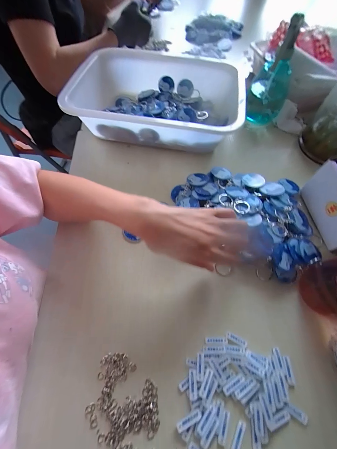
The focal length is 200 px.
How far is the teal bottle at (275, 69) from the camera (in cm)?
38.5
